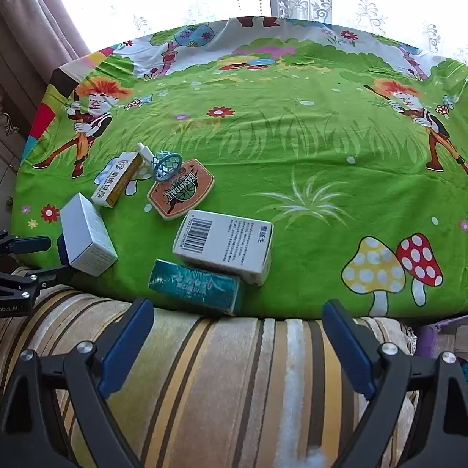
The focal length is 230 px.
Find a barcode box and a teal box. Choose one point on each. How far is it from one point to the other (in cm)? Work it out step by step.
Barcode box: at (225, 245), depth ≈ 16.6 cm
Teal box: at (197, 285), depth ≈ 16.4 cm
Difference across the image ≈ 3.5 cm
Depth difference = 16.6 − 16.4 = 0.2 cm
Total distance = √(difference across the image² + depth difference²) = √(3.5² + 0.2²) = 3.5 cm
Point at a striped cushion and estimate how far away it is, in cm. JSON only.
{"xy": [216, 397], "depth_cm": 10.0}
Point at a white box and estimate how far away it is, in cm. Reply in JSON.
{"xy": [87, 238], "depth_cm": 18.4}
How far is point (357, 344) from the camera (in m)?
0.073
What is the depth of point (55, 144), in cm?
30.3
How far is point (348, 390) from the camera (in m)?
0.099
